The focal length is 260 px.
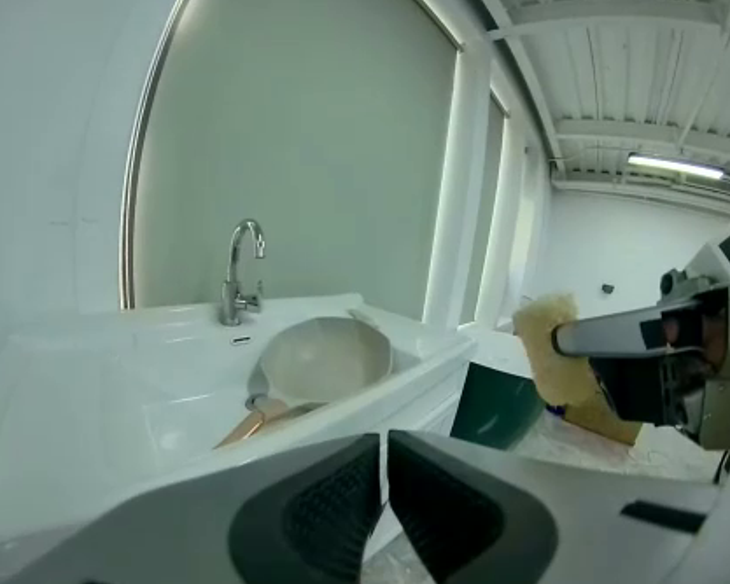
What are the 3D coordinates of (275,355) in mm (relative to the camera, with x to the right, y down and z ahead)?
(-222, 157, 630)

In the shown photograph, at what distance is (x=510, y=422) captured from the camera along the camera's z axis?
0.935 m

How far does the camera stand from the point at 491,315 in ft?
8.147

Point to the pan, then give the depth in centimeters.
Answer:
(322,359), 68.7 centimeters

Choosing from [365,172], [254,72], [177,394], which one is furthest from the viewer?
[365,172]

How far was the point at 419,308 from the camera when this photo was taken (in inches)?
65.86

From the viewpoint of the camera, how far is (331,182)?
100.7cm

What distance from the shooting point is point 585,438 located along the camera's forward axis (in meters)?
1.407

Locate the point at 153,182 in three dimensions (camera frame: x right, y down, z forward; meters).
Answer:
(-0.567, -0.294, 0.582)

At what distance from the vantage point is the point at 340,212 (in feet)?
3.506

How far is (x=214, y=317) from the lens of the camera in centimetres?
61.3

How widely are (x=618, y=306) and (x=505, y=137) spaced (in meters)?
3.337

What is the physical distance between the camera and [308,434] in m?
0.294

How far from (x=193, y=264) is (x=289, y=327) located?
0.351 meters

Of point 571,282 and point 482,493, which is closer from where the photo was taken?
point 482,493

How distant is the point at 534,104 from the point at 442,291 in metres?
2.339

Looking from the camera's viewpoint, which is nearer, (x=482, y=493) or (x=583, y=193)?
(x=482, y=493)

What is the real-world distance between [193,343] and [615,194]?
5.342 metres
